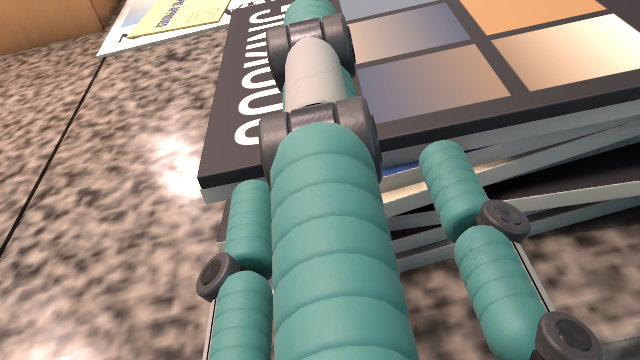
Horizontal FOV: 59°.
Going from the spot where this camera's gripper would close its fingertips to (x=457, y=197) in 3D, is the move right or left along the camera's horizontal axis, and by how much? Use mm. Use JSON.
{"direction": "right", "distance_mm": 34}

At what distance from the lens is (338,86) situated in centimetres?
10.3

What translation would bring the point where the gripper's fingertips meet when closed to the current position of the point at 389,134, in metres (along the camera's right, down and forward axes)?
(0.022, -0.010, 0.055)

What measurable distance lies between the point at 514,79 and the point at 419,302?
0.345 feet

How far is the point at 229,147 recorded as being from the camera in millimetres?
249

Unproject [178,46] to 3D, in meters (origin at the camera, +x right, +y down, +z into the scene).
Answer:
(-0.142, -0.134, 0.567)

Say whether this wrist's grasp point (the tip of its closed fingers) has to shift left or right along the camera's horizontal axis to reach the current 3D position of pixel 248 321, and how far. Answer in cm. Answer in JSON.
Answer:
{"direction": "left", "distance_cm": 2.4}

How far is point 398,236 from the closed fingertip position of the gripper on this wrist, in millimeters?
93

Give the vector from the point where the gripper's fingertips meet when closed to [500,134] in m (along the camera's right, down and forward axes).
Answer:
(0.069, -0.010, 0.057)

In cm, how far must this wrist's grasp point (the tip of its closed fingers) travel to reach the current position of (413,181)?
7.3

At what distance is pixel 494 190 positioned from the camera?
0.835 ft

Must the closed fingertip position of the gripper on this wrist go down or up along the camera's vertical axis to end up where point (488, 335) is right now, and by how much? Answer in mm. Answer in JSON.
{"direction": "down", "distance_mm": 45}

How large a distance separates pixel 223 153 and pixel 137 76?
320 mm

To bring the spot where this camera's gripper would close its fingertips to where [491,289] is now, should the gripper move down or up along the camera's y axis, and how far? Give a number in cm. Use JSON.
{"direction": "down", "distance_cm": 3.5}

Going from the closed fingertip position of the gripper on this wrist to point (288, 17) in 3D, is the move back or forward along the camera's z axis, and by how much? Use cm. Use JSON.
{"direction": "back", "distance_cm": 2.3}

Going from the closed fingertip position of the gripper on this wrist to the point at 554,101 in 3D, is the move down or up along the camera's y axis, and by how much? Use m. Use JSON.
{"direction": "up", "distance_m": 0.023}

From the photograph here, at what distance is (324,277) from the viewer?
0.06 m

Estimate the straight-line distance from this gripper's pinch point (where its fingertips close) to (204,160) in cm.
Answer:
8.9

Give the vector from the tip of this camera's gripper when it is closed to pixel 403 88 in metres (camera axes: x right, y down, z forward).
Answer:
(0.032, -0.033, 0.082)

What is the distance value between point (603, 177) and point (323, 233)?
0.22 m
